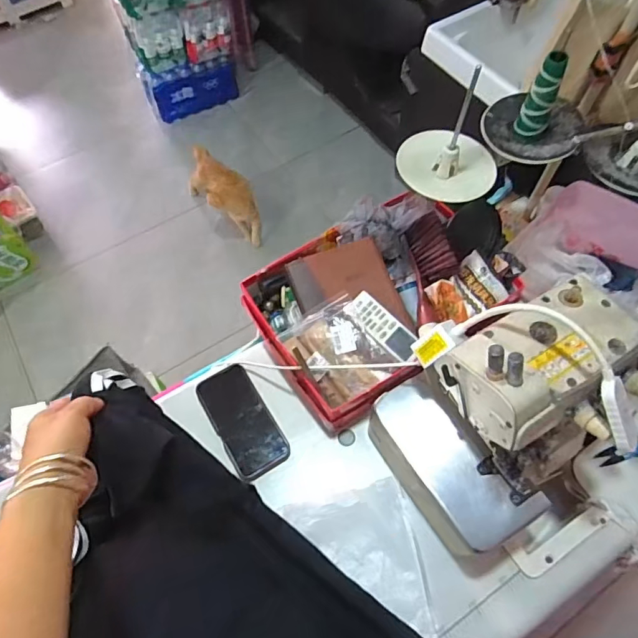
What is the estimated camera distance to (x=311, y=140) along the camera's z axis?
2.06 metres

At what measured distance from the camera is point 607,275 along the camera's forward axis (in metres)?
0.74

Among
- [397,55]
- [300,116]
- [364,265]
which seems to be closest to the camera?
[364,265]

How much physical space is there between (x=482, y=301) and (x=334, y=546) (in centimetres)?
39.9

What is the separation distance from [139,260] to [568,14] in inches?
56.69

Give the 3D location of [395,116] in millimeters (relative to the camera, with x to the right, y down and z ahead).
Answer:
(271, -714, 1710)

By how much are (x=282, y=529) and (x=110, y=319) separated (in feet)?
4.43

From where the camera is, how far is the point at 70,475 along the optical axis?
0.40 meters

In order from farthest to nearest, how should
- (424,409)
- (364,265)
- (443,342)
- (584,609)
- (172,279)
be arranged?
(172,279) > (584,609) > (364,265) > (424,409) > (443,342)

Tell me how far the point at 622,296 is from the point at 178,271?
125.7 centimetres

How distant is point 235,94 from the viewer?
210.6cm

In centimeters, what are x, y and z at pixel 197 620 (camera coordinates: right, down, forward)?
(-13.8, 34.3, 55.3)

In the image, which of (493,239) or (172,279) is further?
(172,279)

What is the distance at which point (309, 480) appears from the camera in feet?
2.22

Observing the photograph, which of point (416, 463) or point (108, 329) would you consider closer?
point (416, 463)

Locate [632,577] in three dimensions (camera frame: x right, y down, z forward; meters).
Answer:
(0.785, 0.646, 1.216)

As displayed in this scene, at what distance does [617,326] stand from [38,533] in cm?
57.8

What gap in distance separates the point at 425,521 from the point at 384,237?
0.41 metres

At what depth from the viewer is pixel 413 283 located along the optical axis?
0.74 m

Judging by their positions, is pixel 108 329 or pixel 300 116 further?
pixel 300 116

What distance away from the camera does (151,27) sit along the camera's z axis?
1.78 metres

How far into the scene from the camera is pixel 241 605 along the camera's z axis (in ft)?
1.82

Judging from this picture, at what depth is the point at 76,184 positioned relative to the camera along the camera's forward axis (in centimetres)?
205.8
